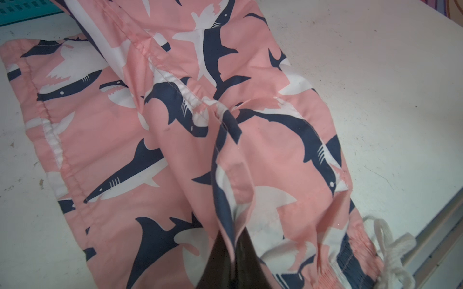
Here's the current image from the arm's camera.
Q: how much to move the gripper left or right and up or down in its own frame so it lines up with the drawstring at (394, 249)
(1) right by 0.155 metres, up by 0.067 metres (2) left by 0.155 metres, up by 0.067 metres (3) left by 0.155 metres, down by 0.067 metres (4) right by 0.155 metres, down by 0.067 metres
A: 4
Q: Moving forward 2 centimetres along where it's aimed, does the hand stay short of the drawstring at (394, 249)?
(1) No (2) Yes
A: 2
